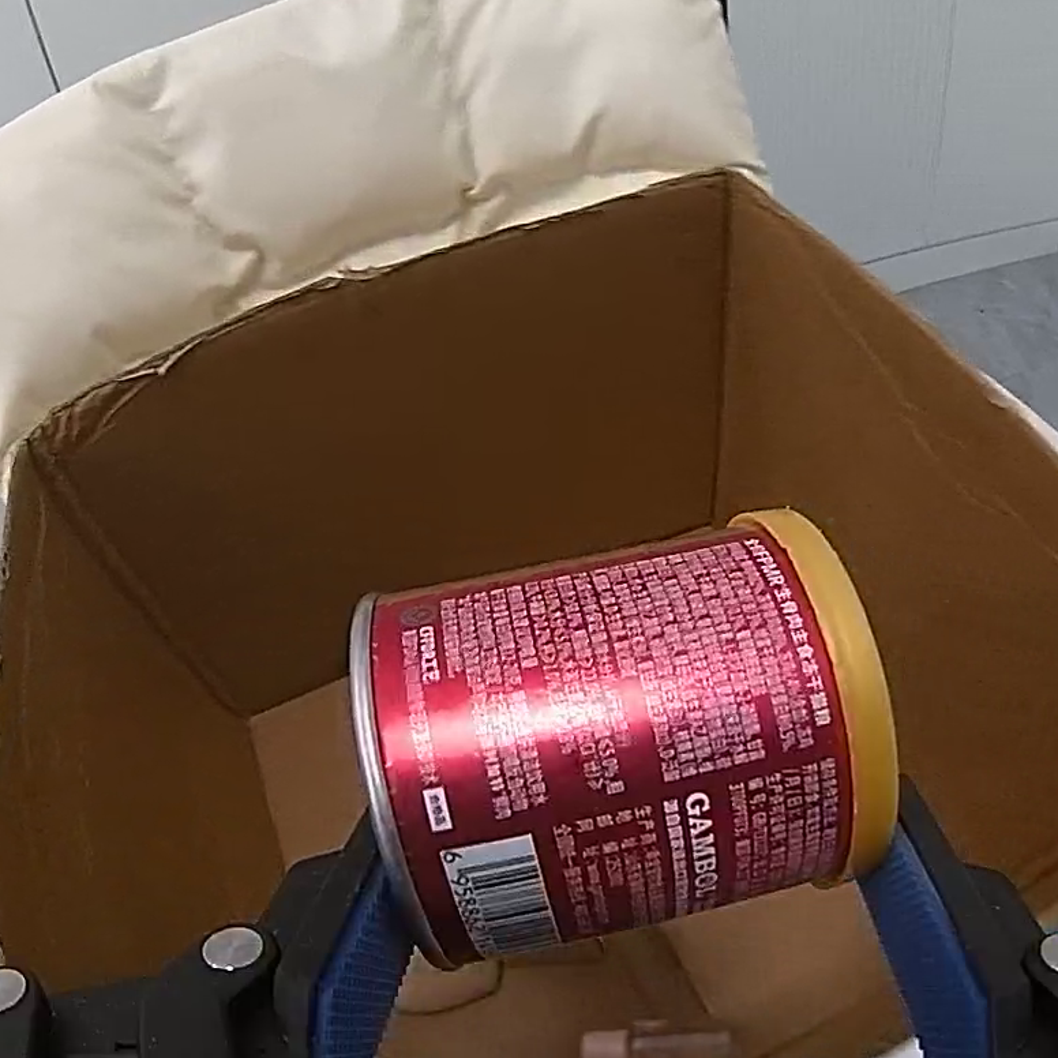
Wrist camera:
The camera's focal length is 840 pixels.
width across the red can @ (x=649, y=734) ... 5.9 centimeters
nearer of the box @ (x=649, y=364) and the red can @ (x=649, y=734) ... the red can
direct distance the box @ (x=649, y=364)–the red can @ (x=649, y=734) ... 29.2 centimeters
